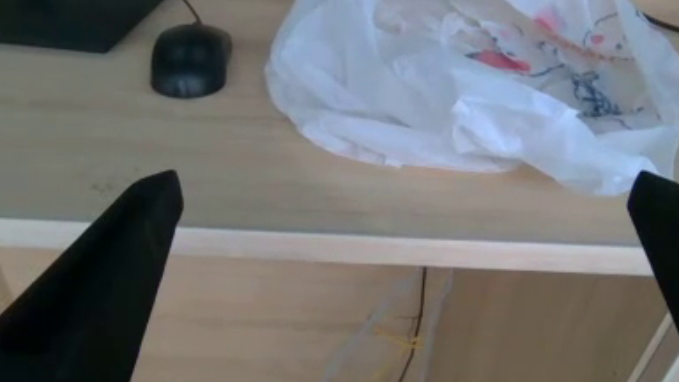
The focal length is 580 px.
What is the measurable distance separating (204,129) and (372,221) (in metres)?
0.133

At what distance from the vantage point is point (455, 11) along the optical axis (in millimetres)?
523

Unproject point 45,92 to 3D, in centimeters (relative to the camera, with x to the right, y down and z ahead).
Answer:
(-19.3, -6.4, 39.3)

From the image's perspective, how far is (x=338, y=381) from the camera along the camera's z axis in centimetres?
107.2

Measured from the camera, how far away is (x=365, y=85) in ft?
1.127

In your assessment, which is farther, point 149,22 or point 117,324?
point 149,22

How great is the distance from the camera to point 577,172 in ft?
0.918

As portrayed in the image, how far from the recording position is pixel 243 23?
1.674 feet

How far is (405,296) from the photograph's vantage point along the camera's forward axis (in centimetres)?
94.1

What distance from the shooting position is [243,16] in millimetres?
522

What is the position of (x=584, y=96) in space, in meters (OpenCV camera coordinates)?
(0.182, -0.070, 0.424)

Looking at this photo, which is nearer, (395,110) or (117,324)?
(117,324)

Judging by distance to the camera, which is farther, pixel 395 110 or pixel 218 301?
pixel 218 301

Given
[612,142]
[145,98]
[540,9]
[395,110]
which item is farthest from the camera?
[540,9]

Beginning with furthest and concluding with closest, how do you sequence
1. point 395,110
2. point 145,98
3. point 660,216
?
point 145,98
point 395,110
point 660,216

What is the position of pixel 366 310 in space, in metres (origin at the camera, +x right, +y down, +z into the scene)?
(0.047, 0.204, 0.979)

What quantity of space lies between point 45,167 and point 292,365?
2.720 feet

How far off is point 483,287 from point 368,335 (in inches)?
12.83

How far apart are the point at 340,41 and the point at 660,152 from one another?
19.8cm

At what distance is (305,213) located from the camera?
11.74 inches

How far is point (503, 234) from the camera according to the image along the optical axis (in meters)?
0.289

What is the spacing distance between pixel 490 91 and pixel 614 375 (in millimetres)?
260

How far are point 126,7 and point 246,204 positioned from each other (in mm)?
286
